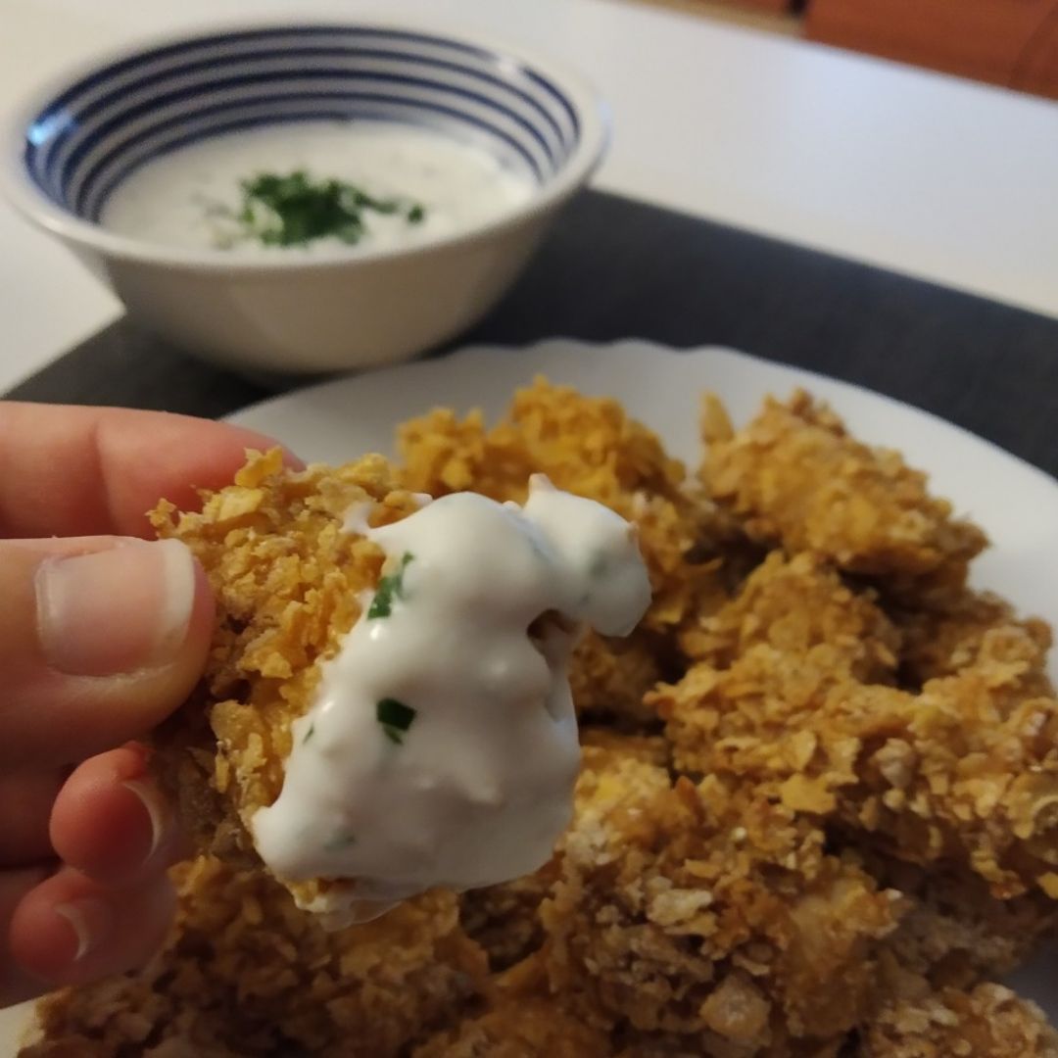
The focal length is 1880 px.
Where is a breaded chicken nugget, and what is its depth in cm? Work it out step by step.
Position in the image: (838, 498)
Edges: (706, 430), (967, 563)
Size in the image = √((967 − 706)² + (563 − 430)²) = 293 px
Real size ≈ 5.1 cm
Depth = focal length × real size / size in the image = 1880 × 5.1 / 293 = 32.7 cm
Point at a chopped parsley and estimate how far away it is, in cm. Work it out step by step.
Position in the image: (312, 210)
Edges: (239, 210), (425, 212)
Size in the image = √((425 − 239)² + (212 − 210)²) = 186 px
Real size ≈ 3.9 cm
Depth = focal length × real size / size in the image = 1880 × 3.9 / 186 = 39.4 cm
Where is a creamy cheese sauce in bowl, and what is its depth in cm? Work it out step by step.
Position in the image: (315, 190)
Edges: (106, 200), (534, 181)
Size in the image = √((534 − 106)² + (200 − 181)²) = 428 px
Real size ≈ 9.3 cm
Depth = focal length × real size / size in the image = 1880 × 9.3 / 428 = 40.9 cm
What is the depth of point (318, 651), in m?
0.242
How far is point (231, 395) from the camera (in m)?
0.394
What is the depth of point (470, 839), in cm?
24.0
